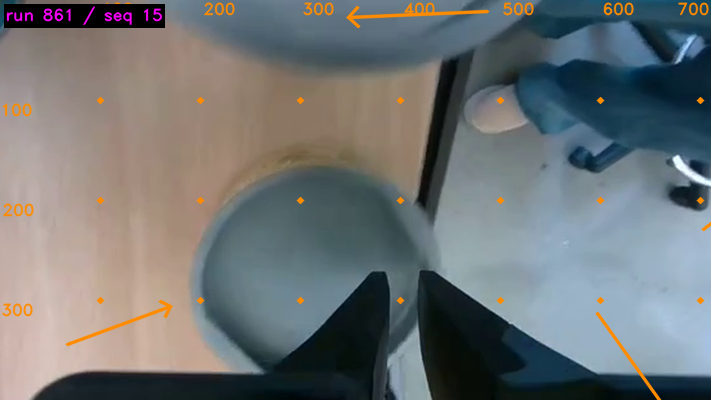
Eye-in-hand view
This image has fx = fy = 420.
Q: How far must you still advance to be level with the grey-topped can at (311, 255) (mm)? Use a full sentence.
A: In the pointing direction, the distance still to close between the jaws and the grey-topped can at (311, 255) is 27 millimetres.
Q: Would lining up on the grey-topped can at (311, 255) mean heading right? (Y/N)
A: N
